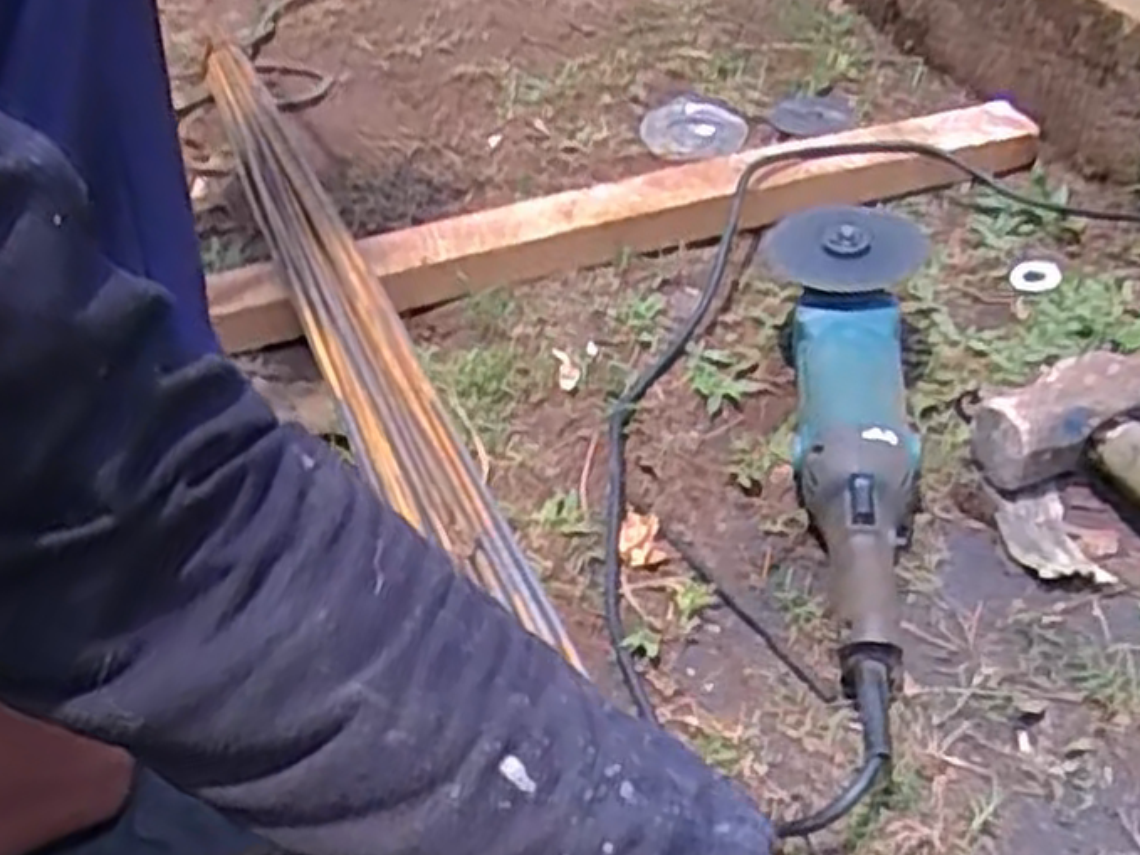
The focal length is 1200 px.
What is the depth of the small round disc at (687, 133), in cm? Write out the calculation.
Opposite edges: (639, 129), (749, 129)
True span ~ 9.5 cm
Span in pixels = 749 - 639 = 110 px
Depth = focal length * true span / span in pixels = 1200 * 9.5 / 110 = 103.6 cm
